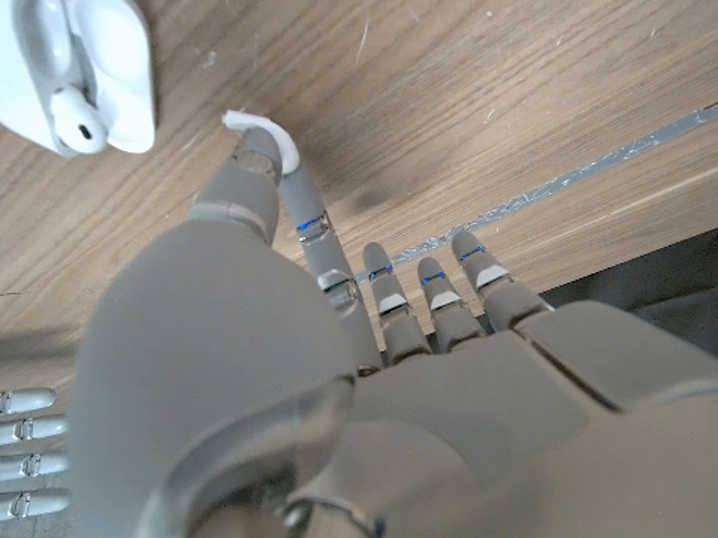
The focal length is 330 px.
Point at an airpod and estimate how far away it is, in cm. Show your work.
Location: (81, 129)
Endpoints: (58, 137), (94, 107)
Size in pixels = sqrt((94 - 58)^2 + (137 - 107)^2) = 47 px
Actual size ≈ 1.7 cm
Depth = focal length * actual size / size in pixels = 330 * 1.7 / 47 = 11.9 cm
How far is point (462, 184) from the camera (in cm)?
23.7
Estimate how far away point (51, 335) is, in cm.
29.0
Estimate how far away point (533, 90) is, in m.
0.181
